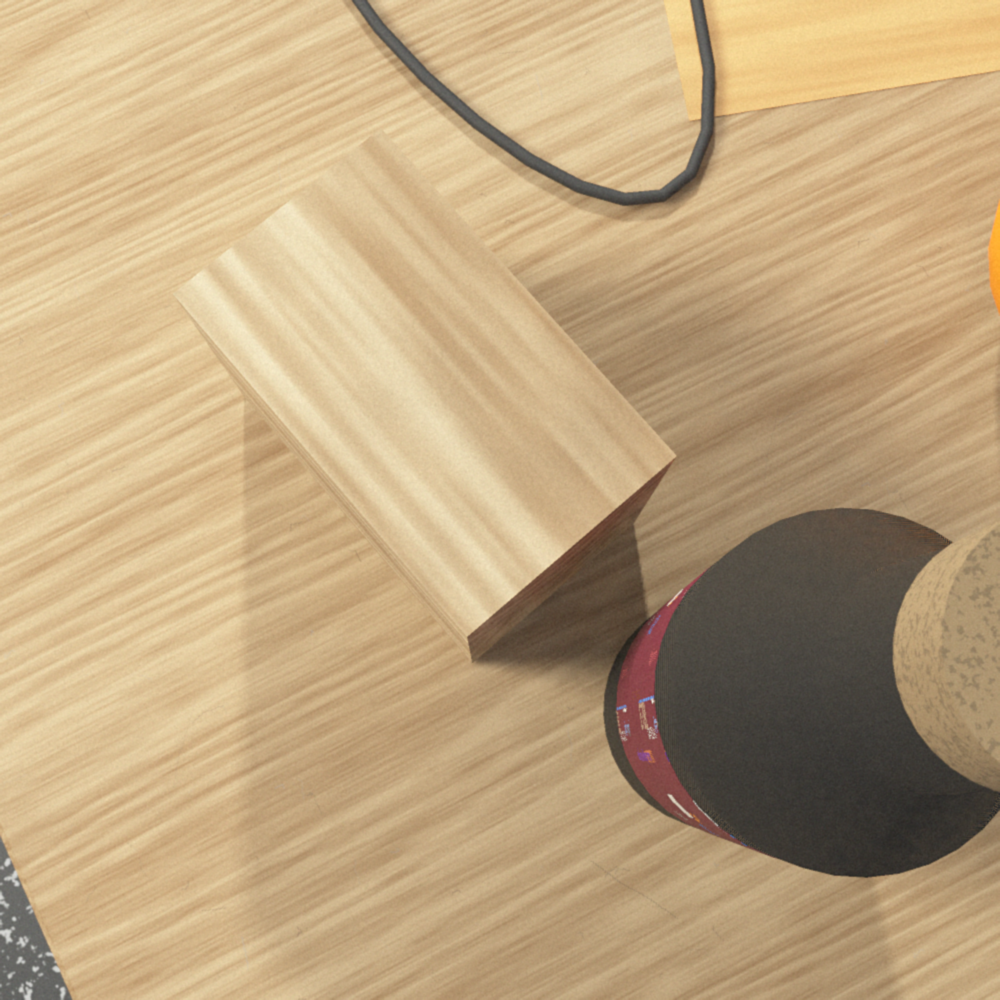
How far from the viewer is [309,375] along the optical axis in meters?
0.292

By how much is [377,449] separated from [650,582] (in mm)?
110

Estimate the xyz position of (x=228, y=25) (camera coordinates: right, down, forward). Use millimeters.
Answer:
(-77, -134, 399)

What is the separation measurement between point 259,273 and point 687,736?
13.6cm

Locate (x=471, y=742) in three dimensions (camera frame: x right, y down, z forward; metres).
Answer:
(-0.007, 0.063, 0.365)

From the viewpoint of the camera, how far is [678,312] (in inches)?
15.17

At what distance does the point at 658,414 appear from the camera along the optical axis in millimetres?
380

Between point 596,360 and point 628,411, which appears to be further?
point 596,360

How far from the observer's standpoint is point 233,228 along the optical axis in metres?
0.389

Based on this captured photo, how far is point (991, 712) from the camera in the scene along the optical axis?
138 millimetres

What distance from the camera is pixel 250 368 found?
0.958ft

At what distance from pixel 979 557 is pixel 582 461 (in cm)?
15.2

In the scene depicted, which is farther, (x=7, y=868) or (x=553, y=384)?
(x=7, y=868)

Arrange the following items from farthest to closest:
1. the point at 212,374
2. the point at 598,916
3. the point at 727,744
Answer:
the point at 212,374
the point at 598,916
the point at 727,744

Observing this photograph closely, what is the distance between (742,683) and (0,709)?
0.752ft

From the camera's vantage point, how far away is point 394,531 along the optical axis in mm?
286

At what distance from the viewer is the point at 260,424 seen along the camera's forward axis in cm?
37.9
